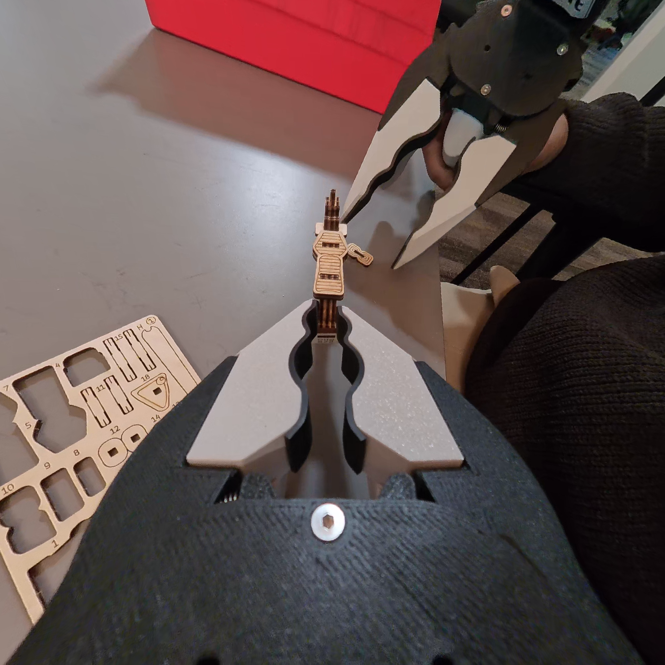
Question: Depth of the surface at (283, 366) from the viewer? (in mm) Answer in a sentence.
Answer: In this image, the depth of the surface at (283, 366) is roughly 91 millimeters.

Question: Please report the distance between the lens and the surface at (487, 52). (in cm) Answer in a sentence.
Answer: Measured from the camera, the surface at (487, 52) is 17 centimeters away.

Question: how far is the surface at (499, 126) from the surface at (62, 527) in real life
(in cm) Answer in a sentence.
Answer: A string stretched from the surface at (62, 527) to the surface at (499, 126) would measure 31 centimeters.

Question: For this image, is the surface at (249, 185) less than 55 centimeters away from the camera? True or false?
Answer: true

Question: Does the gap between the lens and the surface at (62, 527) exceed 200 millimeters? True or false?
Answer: false

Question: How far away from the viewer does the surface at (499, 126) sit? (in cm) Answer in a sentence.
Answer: From the viewpoint of this photo, the surface at (499, 126) is 18 centimeters away.

